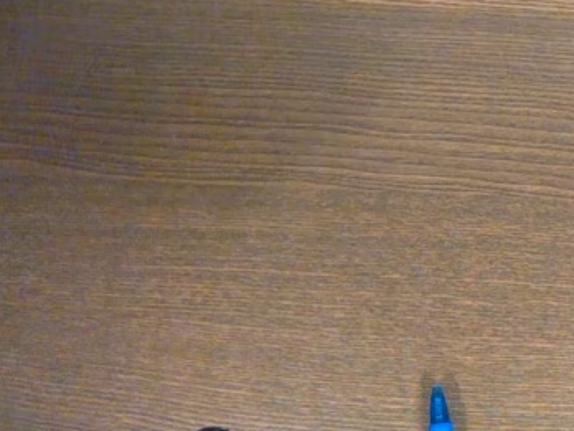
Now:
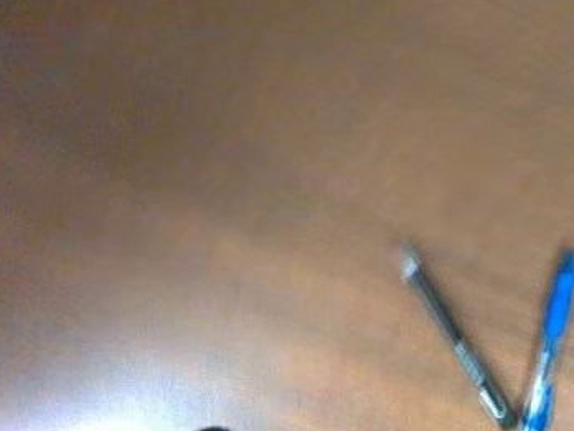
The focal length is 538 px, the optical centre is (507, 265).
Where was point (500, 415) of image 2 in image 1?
out of view
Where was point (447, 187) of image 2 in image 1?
[255, 363]
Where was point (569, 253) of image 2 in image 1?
[435, 393]
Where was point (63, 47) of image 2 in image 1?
out of view
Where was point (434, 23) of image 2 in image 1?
[184, 171]
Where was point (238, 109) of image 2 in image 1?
out of view
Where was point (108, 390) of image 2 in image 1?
out of view
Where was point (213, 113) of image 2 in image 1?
out of view
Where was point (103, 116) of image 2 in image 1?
out of view
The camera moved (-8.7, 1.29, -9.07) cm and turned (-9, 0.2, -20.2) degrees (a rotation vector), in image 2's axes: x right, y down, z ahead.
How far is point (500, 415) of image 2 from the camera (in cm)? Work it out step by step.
In image 1: out of view, so can't triangulate
Depth ≈ 34.9 cm
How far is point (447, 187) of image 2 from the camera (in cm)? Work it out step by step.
In image 1: (255, 363)
Lens distortion: small
Without the rotation = (255, 363) rotated by (9, -0.2, 20.2) degrees = (250, 187)
Disparity in x = 250 − 447 = -197 px
Pixels from centre = 250 − 507 = -257 px
Depth = (focal length × move right − pixels from centre × move ahead) ÷ disparity = (538 × (-8.7) − (-257) × (-9.07)) ÷ (-197) = (-4680.6 − 2330.99) ÷ (-197) = -7011.59 ÷ (-197) = 35.6 cm
